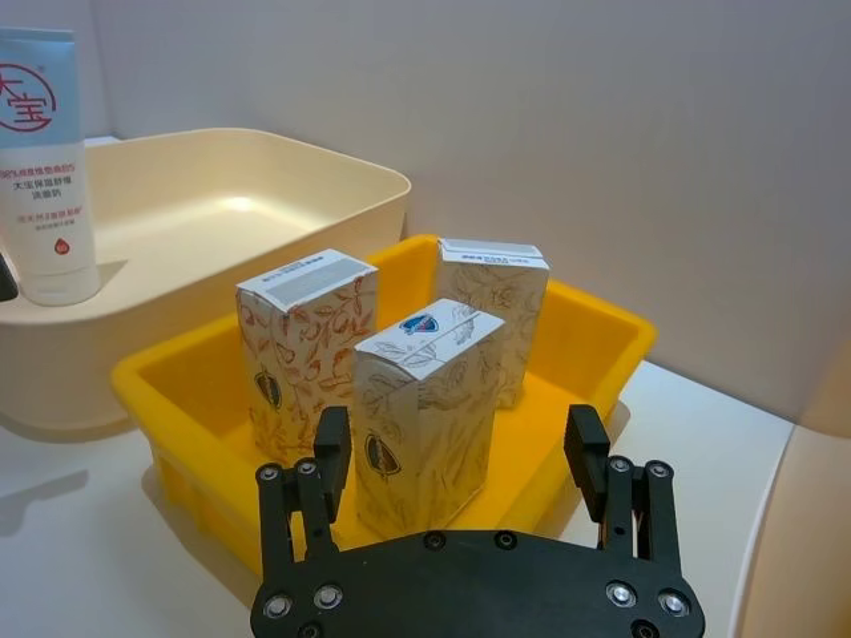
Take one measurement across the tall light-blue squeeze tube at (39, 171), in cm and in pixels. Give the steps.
Actual size: about 17.7 cm
Endpoints: (25, 28), (54, 306)
Apparent size = sqrt((54 - 25)^2 + (306 - 28)^2) = 280 px
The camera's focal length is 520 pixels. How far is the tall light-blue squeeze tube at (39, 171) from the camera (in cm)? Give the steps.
Depth = focal length * actual size / apparent size = 520 * 17.7 / 280 = 32.9 cm
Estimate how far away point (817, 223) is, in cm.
32.3
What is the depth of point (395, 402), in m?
0.200
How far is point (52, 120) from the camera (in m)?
0.328
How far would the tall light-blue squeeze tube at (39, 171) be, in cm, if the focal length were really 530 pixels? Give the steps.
Depth = focal length * actual size / apparent size = 530 * 17.7 / 280 = 33.5 cm
